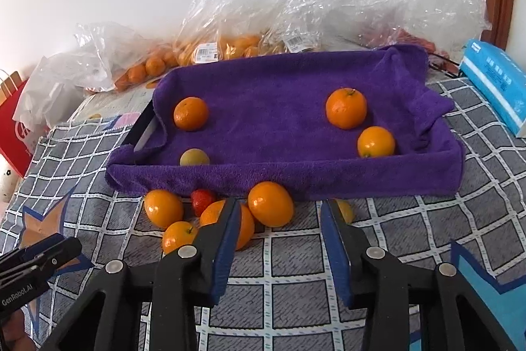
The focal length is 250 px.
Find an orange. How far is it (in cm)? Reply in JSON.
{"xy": [345, 106], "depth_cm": 23.2}
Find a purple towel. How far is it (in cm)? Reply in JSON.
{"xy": [267, 128], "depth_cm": 26.5}
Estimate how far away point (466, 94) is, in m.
0.26
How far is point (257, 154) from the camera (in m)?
0.24
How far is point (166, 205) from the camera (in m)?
0.18
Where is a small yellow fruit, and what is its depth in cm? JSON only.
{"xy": [191, 157], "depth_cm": 21.2}
